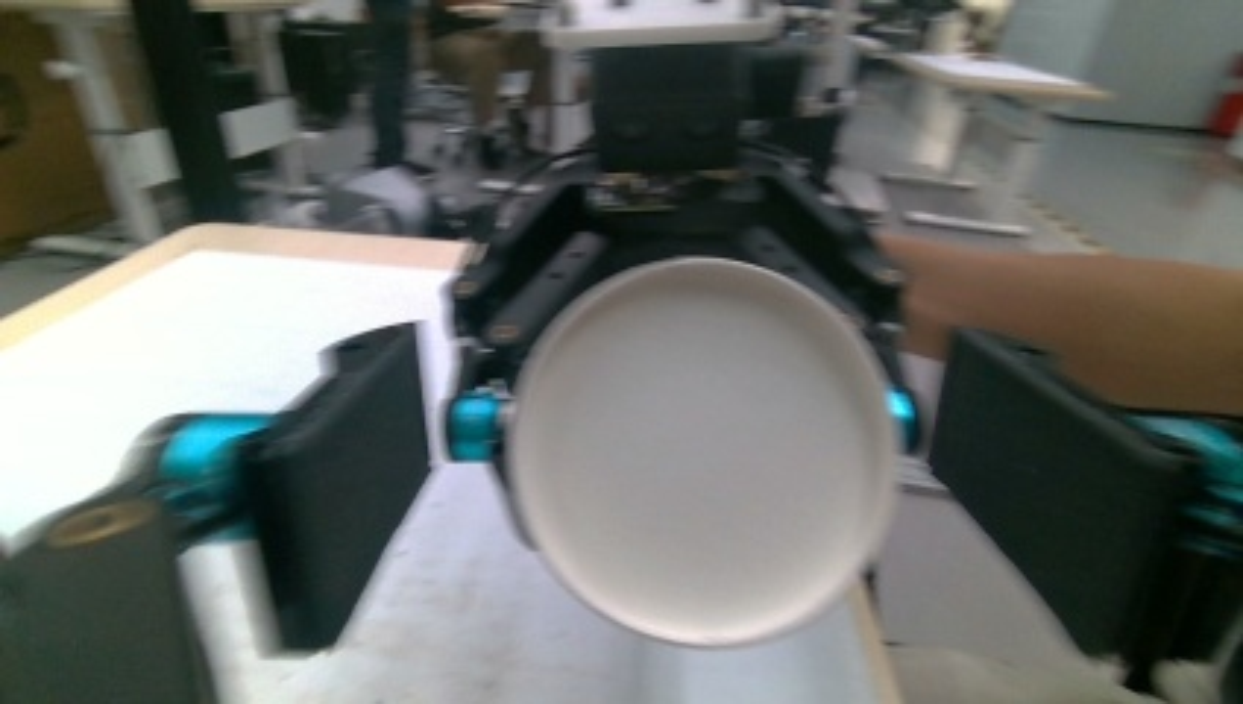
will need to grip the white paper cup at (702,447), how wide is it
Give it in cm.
About 6.8 centimetres.
